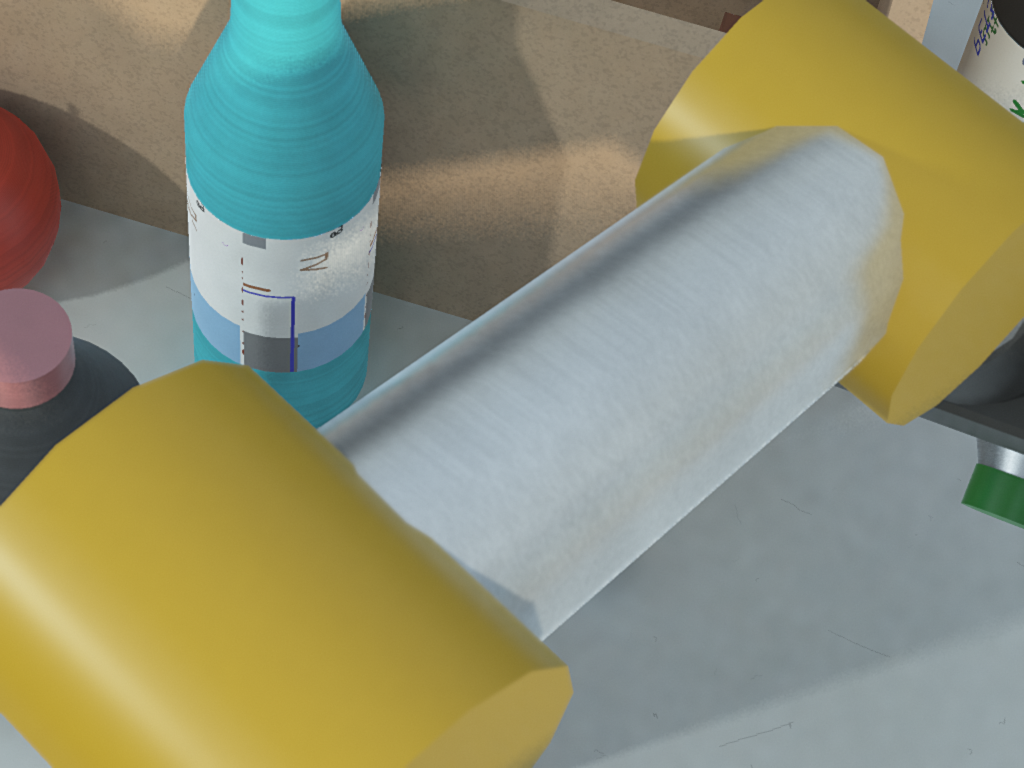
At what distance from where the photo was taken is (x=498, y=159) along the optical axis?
31.08 inches

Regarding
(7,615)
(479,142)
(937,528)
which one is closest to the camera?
(7,615)

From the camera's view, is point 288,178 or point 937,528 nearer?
point 288,178

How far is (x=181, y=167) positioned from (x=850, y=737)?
0.297 meters

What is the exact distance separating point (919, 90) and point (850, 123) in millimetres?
17

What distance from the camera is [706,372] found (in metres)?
0.439

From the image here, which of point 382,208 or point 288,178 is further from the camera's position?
point 382,208

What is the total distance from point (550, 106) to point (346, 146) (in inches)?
2.91

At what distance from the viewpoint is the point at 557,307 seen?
0.436 m

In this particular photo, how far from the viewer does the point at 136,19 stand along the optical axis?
78.5 cm

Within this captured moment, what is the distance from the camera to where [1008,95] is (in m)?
0.826

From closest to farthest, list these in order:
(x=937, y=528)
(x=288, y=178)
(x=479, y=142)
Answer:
1. (x=288, y=178)
2. (x=479, y=142)
3. (x=937, y=528)

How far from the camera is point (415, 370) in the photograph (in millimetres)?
424

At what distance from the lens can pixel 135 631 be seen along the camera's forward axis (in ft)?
1.175

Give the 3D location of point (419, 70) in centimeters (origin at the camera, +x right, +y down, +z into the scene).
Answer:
(-2.9, -9.8, 76.4)

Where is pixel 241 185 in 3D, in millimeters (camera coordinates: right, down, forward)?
(-80, -58, 722)

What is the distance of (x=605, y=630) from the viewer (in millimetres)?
809

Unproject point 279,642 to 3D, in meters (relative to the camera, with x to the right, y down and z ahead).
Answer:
(-0.033, 0.037, 0.354)

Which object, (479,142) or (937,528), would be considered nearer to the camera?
(479,142)

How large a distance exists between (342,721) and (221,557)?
32mm

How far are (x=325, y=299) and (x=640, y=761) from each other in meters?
0.178

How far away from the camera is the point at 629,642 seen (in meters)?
0.808
